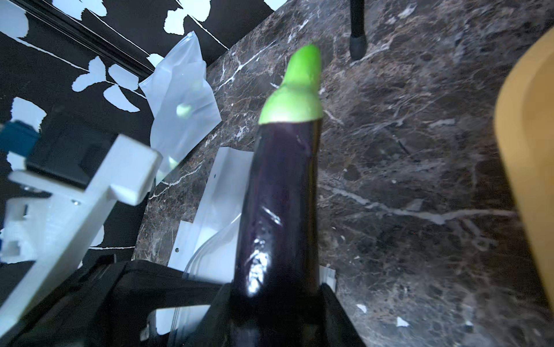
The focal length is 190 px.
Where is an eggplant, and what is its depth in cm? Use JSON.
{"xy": [275, 282], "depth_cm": 6.6}
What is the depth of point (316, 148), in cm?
7.3
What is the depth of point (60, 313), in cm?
8.3
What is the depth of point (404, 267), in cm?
15.2
